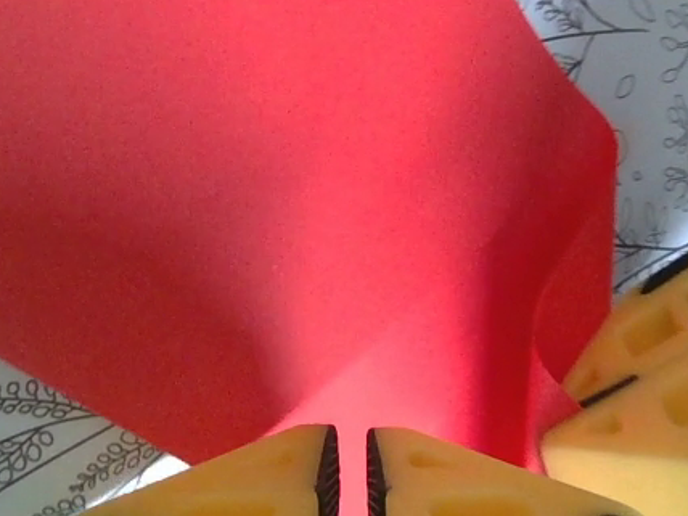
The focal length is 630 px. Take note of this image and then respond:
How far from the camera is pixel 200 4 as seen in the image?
0.280 ft

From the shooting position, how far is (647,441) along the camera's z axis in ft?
0.316

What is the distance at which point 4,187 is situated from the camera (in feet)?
0.254

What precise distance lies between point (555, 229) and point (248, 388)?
7.1 centimetres

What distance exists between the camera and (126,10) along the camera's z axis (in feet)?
0.264

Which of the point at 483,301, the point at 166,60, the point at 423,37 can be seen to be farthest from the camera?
the point at 483,301

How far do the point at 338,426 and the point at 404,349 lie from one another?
0.060 feet

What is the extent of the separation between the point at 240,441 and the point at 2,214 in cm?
5.1

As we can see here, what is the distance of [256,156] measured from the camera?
0.095 meters

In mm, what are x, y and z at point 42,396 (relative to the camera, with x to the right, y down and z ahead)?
(-42, 19, 88)

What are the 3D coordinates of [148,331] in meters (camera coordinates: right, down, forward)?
(-0.028, 0.011, 0.092)

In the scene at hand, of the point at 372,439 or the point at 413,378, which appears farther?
the point at 413,378

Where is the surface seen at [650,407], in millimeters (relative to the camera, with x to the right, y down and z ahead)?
(49, 24, 100)

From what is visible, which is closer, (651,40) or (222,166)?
(222,166)

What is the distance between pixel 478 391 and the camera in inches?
4.99

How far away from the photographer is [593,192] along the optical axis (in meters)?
0.136

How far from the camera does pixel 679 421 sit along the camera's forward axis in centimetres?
9.9

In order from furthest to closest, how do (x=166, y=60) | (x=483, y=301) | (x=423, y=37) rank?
(x=483, y=301)
(x=423, y=37)
(x=166, y=60)

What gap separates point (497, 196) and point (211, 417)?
6.7cm

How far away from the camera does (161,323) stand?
3.64 inches

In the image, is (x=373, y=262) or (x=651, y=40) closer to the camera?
(x=373, y=262)

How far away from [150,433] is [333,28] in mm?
68
